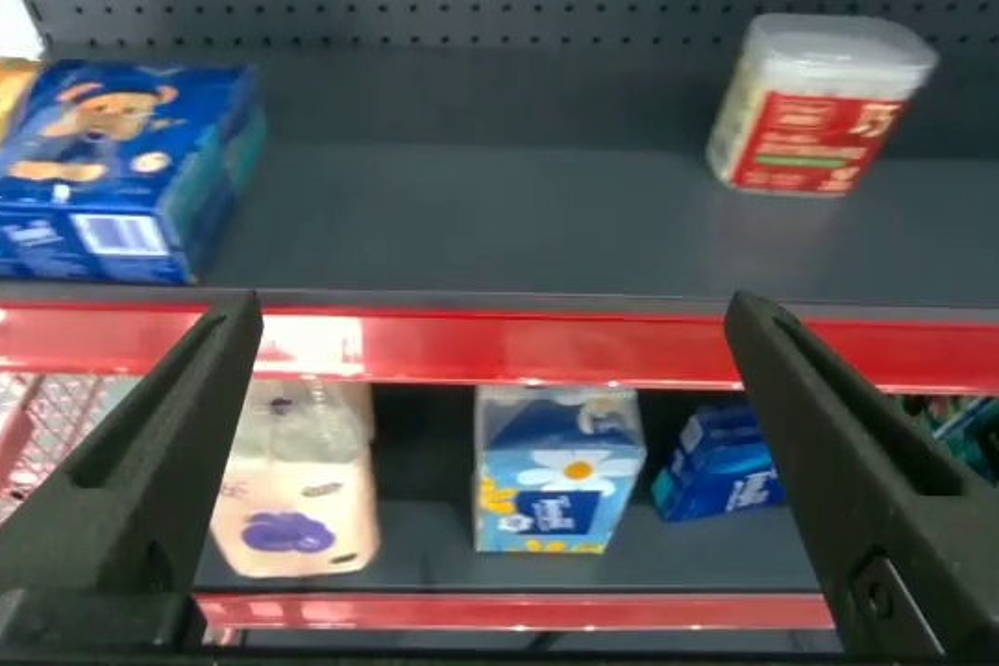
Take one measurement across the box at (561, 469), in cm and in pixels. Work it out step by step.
Physical size ≈ 13.7 cm
Edges: (478, 469), (639, 469)
Apparent size = 639 - 478 = 161 px
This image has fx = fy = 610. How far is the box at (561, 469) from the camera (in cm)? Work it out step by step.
Depth = focal length * physical size / apparent size = 610 * 13.7 / 161 = 51.9 cm
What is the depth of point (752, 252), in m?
0.33
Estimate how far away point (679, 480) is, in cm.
62.2
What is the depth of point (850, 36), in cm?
33.4
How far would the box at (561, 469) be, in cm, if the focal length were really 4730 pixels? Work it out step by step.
Depth = focal length * physical size / apparent size = 4730 * 13.7 / 161 = 402.5 cm
